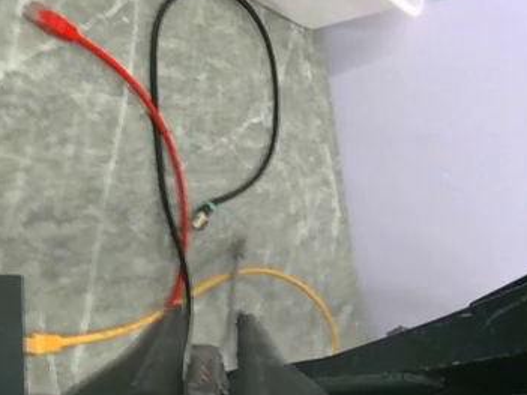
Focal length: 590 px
If the end effector travels 0.1 metres straight along where it's pointed, does it stop short of the red plug @ <47, 18>?
=> yes
How should I move, left or right, to get my gripper in line with the red plug @ <47, 18>?
=> left
